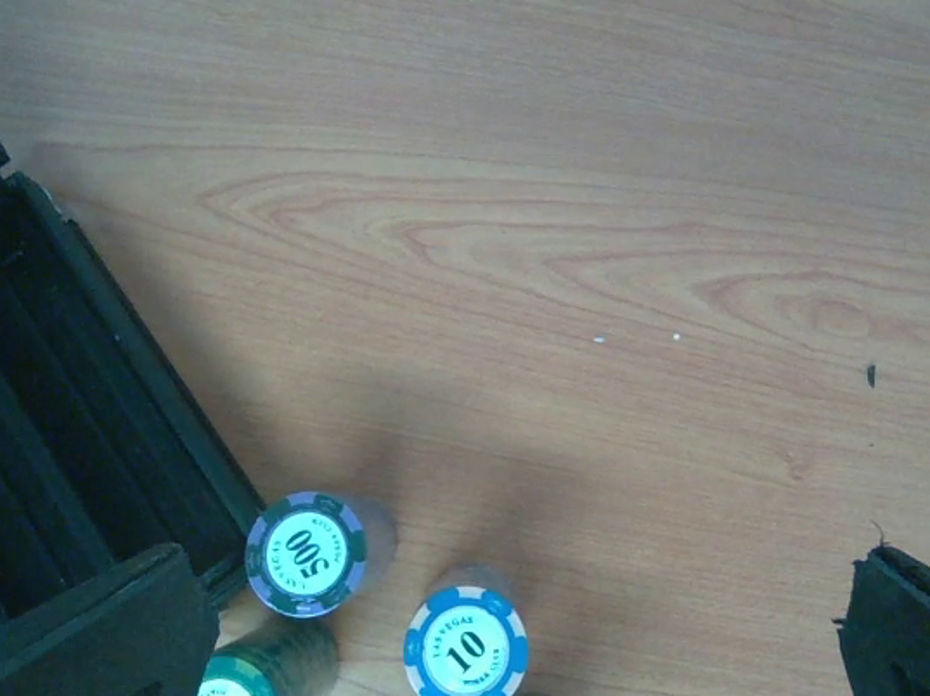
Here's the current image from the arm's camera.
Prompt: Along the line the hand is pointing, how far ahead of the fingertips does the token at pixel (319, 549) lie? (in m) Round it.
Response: 0.10 meters

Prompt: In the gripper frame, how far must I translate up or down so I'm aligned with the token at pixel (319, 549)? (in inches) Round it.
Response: down: 3 inches

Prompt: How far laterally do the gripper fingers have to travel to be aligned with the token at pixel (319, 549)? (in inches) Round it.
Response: left: 3 inches

